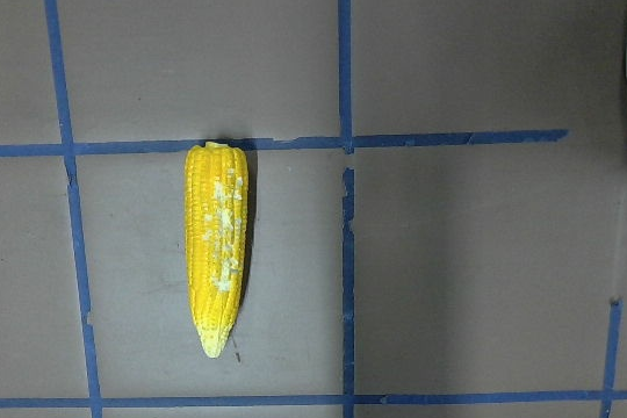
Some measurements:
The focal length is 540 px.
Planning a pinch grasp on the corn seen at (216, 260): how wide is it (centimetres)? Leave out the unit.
5.0
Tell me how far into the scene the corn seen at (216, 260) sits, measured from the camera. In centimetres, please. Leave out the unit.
43.8
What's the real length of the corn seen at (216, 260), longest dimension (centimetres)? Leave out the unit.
18.5
